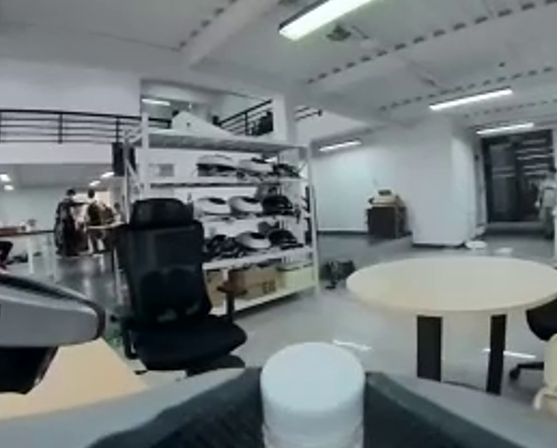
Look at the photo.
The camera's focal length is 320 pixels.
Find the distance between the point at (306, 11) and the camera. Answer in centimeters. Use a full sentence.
Seen from the camera, the point at (306, 11) lies at a depth of 204.0 centimeters.
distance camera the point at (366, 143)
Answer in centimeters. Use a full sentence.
The camera sees the point at (366, 143) at a depth of 581.4 centimeters.
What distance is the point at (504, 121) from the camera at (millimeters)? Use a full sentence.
The distance from the camera to the point at (504, 121) is 4970 millimeters.
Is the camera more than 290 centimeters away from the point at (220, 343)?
No
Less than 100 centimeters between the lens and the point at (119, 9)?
No
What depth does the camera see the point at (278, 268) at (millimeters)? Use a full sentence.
From the lens, the point at (278, 268) is about 3563 millimeters away.
